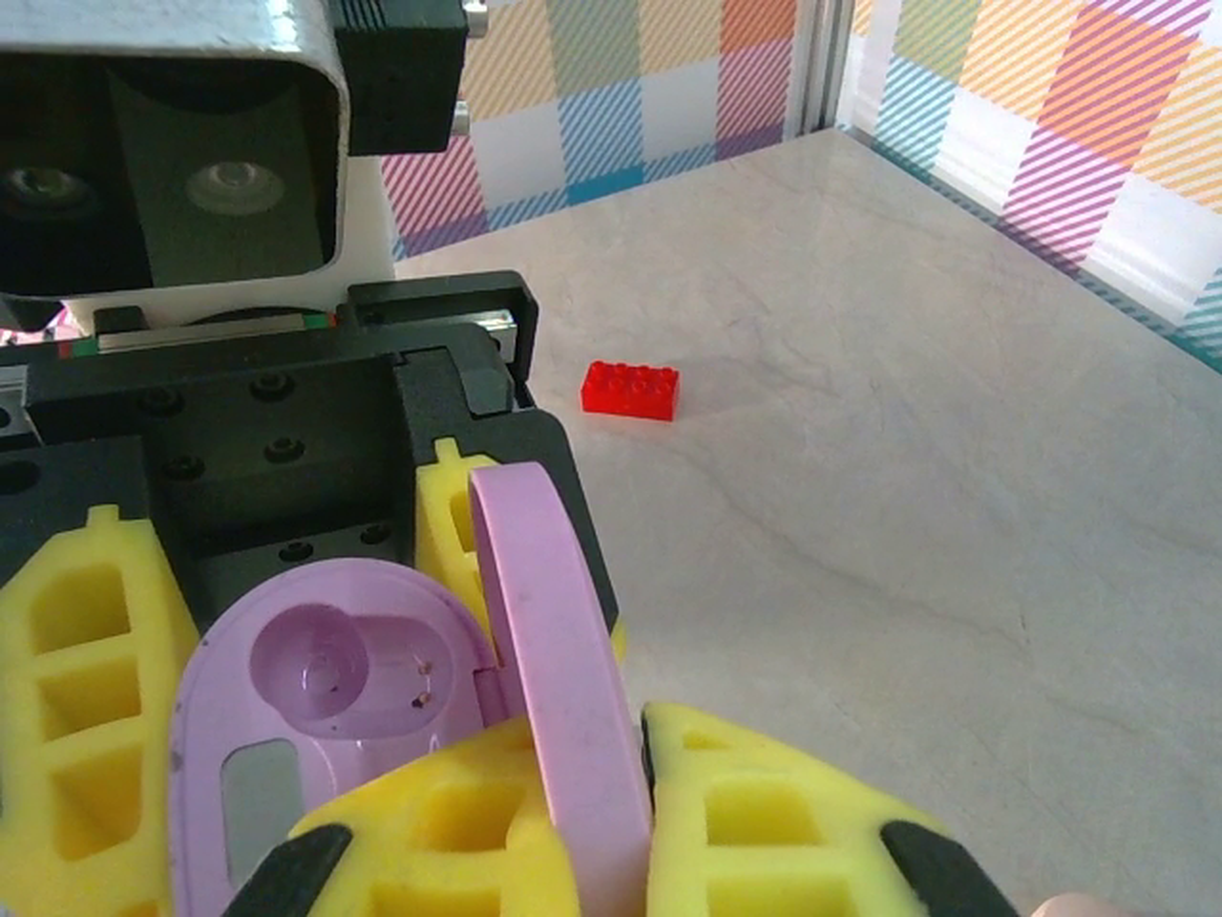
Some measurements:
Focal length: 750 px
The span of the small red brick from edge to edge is 3.5 cm.
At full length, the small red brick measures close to 6.6 cm.
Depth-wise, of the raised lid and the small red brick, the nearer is the raised lid.
